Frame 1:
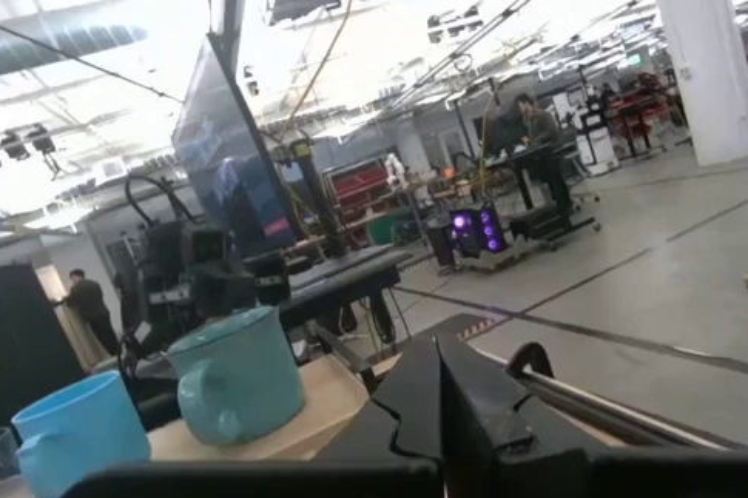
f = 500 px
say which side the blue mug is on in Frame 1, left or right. Left
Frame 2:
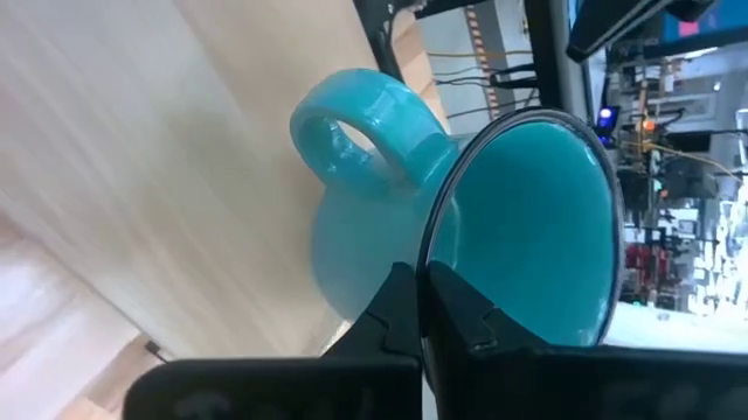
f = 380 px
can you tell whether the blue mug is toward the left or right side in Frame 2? Right
